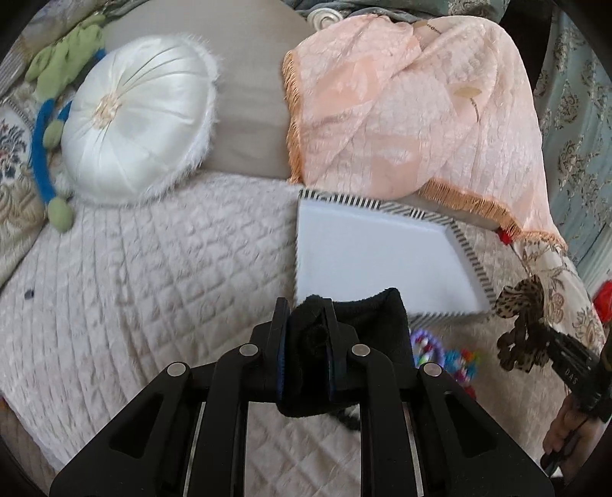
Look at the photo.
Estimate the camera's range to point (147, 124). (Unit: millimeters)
Around 291 mm.
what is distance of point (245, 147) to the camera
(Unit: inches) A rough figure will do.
Around 19 in.
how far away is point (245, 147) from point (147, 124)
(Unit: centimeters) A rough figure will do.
Around 23 cm.
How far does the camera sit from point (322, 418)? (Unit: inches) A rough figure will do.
Around 7 in.
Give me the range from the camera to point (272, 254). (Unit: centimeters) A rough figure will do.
Around 33 cm.
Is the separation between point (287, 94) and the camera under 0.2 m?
No.
